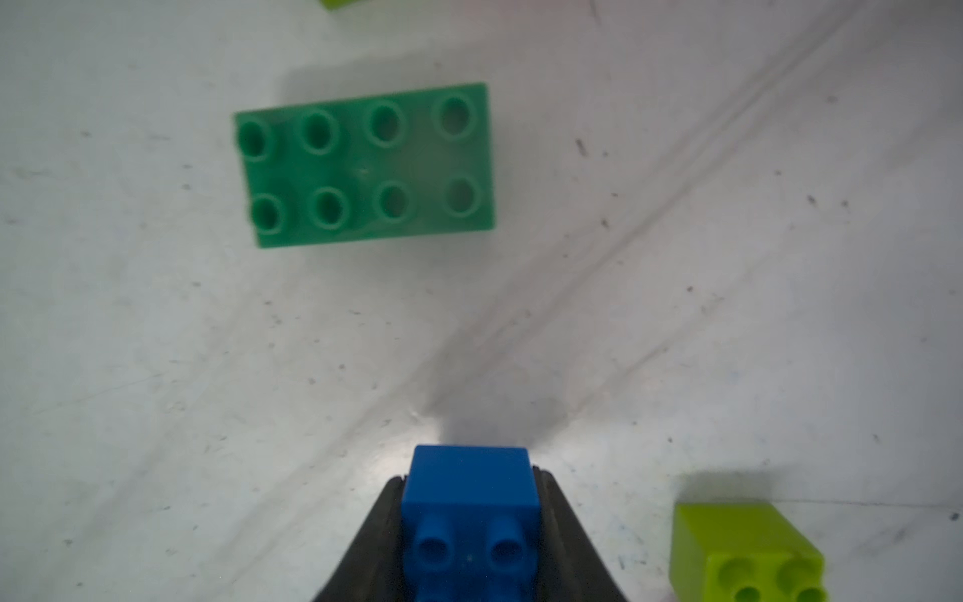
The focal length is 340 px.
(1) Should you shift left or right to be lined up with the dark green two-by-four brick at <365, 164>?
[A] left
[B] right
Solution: [A] left
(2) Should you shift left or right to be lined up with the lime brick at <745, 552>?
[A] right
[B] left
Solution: [A] right
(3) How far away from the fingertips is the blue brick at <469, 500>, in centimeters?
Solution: 1.8 cm
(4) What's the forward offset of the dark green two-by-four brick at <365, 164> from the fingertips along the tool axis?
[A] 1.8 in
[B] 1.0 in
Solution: [B] 1.0 in
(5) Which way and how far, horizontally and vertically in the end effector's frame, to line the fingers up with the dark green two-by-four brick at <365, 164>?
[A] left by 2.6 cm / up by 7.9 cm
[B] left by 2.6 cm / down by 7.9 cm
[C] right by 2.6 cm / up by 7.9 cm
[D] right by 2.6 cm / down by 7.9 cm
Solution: [A] left by 2.6 cm / up by 7.9 cm
